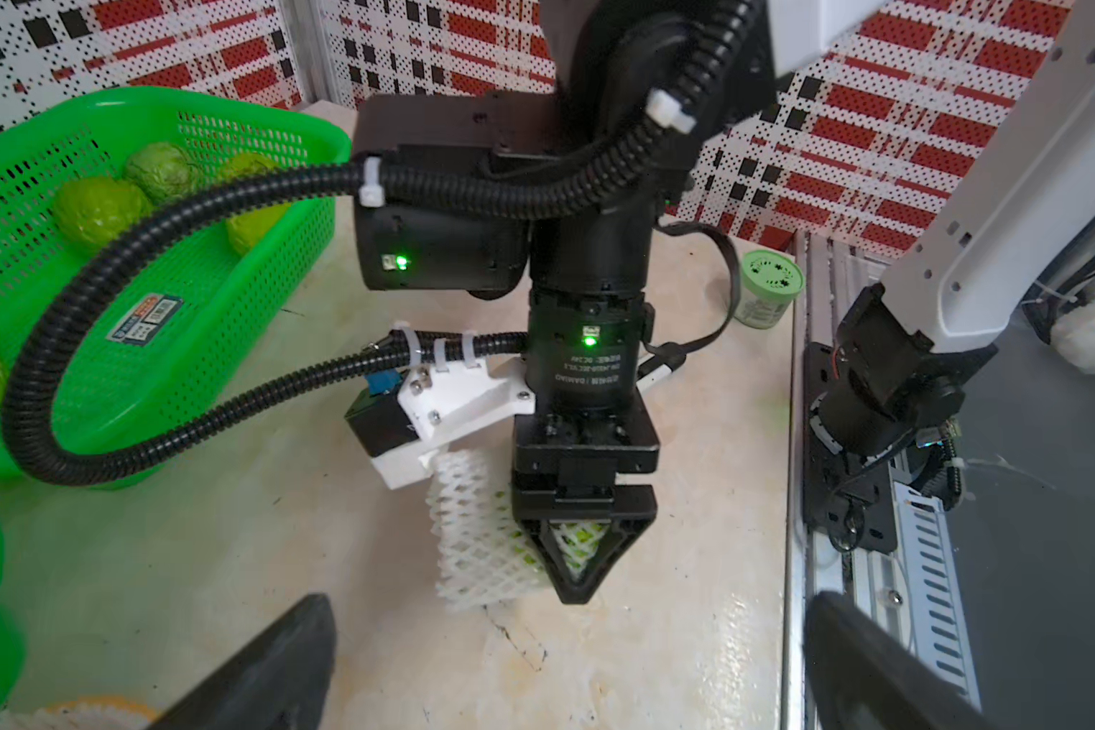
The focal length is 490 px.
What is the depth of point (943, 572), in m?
0.374
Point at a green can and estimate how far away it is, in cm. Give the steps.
Position in the image: (774, 280)
Opposite edges: (765, 328), (775, 251)
Size in pixels = sqrt((775 - 765)^2 + (328 - 251)^2) = 78 px
True size: about 8.0 cm
Distance from the camera = focal length * true size / size in pixels = 490 * 8.0 / 78 = 50.3 cm
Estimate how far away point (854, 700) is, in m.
0.081
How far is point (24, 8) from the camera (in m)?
0.438
